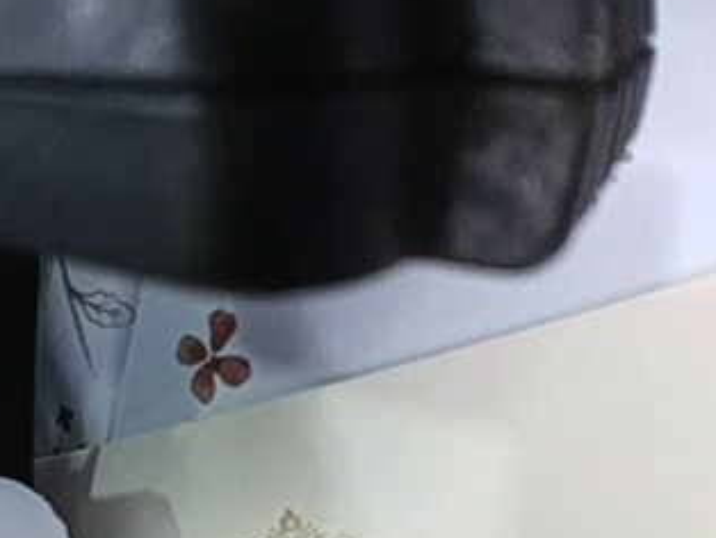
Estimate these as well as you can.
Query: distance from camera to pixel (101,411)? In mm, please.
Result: 114
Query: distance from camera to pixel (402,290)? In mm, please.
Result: 95
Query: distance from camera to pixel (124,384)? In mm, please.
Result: 113
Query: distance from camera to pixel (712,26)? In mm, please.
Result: 83
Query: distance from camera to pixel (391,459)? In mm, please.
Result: 91
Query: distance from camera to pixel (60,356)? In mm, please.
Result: 120
